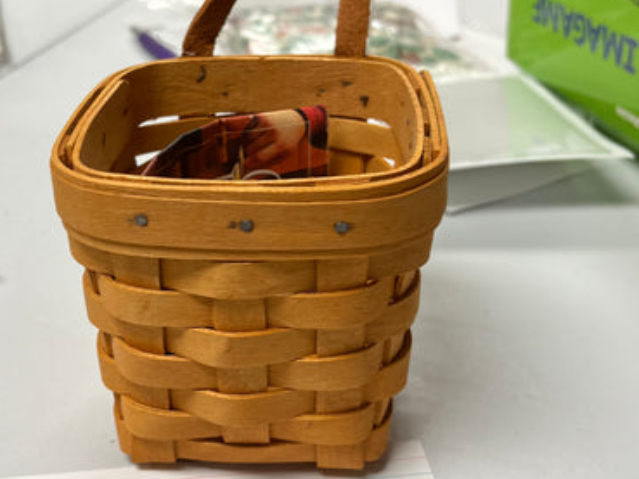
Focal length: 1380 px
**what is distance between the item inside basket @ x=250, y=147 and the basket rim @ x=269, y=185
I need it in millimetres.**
80 millimetres

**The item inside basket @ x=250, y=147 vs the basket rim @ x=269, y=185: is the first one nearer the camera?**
no

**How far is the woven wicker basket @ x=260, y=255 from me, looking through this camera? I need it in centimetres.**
35.6 centimetres

